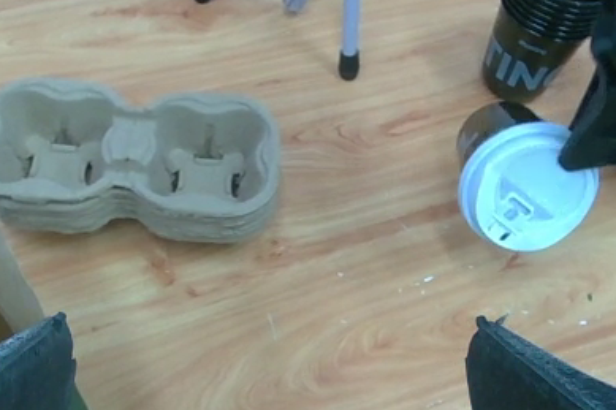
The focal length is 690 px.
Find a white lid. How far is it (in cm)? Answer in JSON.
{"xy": [528, 201], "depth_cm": 44.9}
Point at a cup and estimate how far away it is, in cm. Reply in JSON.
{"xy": [551, 0], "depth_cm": 53.5}
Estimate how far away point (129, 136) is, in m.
0.488
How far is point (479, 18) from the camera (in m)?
0.707
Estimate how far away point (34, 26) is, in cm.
64.5
